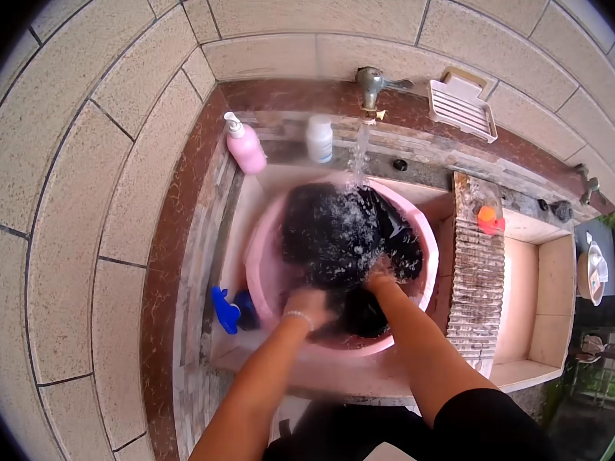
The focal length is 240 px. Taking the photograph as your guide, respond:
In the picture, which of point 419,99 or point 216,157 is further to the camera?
point 216,157

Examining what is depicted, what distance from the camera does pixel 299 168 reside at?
594mm

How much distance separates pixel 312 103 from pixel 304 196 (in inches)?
7.74

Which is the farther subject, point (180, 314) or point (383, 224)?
point (383, 224)

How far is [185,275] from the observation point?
16.03 inches

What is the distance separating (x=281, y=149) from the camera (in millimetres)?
590

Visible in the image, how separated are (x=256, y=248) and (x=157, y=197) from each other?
9.90 inches

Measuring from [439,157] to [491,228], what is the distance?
0.708ft

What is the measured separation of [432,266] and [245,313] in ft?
1.605

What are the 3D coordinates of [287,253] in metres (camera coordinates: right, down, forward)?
(-0.042, 0.049, 0.493)

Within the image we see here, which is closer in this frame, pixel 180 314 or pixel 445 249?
pixel 180 314

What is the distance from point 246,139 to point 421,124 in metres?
0.357

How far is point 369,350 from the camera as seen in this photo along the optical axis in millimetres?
454

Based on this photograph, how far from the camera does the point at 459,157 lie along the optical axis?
1.552ft

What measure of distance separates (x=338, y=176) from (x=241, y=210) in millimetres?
246

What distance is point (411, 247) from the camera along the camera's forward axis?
505 millimetres

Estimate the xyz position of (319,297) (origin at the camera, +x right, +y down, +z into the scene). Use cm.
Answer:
(2.4, 13.5, 47.0)

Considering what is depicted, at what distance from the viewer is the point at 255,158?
1.636 feet

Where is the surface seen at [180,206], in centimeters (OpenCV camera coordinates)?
(-22.1, -4.5, 36.9)

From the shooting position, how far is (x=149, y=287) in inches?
11.81

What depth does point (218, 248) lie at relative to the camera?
0.518 metres

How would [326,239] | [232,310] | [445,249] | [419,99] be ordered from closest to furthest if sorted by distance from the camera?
1. [419,99]
2. [232,310]
3. [326,239]
4. [445,249]

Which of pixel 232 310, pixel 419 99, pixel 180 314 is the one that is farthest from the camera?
pixel 232 310
